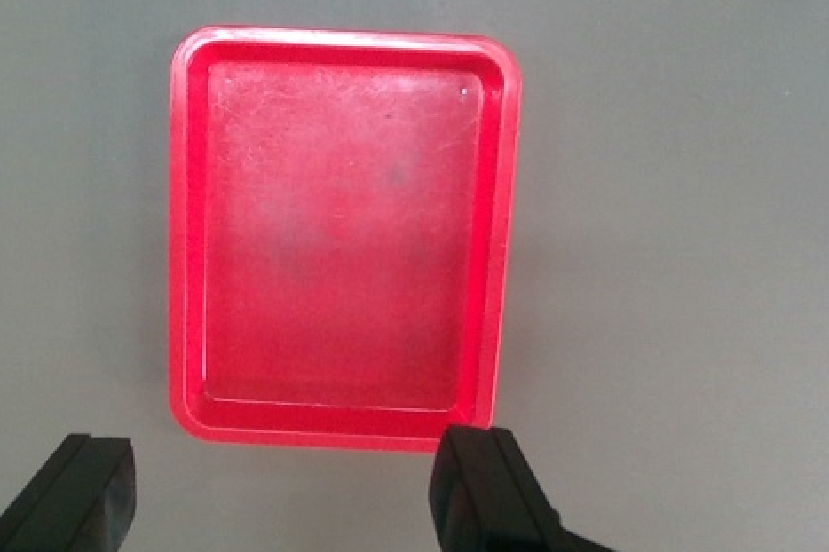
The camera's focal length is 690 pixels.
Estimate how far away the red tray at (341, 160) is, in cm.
55.3
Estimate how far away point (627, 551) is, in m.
0.605
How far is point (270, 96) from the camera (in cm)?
55.1
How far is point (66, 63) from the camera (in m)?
0.551
